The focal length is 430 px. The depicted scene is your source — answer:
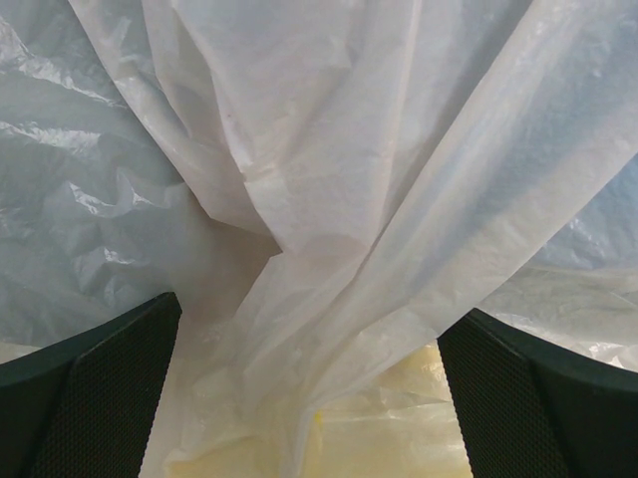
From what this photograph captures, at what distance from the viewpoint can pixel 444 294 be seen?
11.9 centimetres

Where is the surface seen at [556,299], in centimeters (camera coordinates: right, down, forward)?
(8.8, 2.2, 15.8)

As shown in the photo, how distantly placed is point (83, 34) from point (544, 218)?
14.0cm

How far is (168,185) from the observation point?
12.9 cm

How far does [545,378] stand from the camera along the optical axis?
0.264 ft

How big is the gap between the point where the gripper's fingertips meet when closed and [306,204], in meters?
0.040

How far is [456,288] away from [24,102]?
0.130m

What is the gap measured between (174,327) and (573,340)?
147 millimetres

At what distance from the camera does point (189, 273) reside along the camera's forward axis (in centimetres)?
13.8

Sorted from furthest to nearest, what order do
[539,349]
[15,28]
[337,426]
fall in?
[337,426], [15,28], [539,349]

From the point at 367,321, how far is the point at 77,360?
7.2 centimetres

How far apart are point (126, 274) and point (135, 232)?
14 millimetres

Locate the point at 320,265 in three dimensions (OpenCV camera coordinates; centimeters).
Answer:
(0.0, 0.8, 12.8)

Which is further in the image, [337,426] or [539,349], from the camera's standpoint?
[337,426]

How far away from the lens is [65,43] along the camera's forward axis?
11.8cm

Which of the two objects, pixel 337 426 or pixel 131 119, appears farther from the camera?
pixel 337 426

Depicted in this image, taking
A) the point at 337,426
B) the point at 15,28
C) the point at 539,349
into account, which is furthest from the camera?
the point at 337,426

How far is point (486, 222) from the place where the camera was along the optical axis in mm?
121

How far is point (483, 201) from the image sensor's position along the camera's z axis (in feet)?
0.396

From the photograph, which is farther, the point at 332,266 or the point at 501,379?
the point at 332,266

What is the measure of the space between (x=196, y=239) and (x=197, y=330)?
33 mm

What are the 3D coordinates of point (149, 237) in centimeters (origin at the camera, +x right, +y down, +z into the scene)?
(-5.2, 0.0, 12.9)

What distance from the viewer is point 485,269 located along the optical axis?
0.395 feet

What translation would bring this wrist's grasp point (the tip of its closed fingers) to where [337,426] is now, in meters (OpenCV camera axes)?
(0.011, 0.050, 0.011)

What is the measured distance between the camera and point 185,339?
14.6 centimetres

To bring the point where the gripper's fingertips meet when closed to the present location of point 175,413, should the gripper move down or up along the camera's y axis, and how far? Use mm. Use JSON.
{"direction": "down", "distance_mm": 40}

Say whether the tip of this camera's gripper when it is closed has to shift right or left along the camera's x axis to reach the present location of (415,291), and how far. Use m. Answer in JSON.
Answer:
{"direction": "right", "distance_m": 0.031}
